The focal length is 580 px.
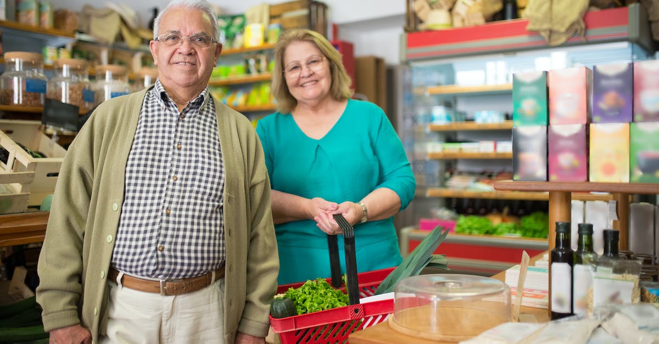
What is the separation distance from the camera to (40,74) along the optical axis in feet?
9.94

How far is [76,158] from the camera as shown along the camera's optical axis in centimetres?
179

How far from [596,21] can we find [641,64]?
127 inches

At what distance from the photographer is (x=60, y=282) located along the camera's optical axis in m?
1.75

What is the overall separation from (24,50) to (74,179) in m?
5.92

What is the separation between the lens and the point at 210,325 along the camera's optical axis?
72.8 inches

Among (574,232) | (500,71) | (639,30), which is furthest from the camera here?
(500,71)

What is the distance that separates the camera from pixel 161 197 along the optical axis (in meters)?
1.78

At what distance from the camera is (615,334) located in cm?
135

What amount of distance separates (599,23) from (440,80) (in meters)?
1.54

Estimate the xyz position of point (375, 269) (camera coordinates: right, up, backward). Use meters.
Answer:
(0.20, -0.42, -2.50)

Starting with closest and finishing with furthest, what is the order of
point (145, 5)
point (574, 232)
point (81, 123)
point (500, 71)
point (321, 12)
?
point (574, 232) → point (81, 123) → point (500, 71) → point (321, 12) → point (145, 5)

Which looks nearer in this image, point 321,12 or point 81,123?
point 81,123

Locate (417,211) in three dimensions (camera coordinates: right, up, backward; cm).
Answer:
(99, -44, -652)

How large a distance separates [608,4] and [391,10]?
2758mm

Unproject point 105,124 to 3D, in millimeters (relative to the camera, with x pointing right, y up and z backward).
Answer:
(-709, 149, -1836)

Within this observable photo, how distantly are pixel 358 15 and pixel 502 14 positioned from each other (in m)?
2.29

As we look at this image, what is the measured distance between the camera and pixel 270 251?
2.03m

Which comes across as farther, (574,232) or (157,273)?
(574,232)

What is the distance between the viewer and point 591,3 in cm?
472

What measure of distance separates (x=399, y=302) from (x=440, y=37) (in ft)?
13.5

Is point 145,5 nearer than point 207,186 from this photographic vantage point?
No

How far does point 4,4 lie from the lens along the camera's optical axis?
6.19 m
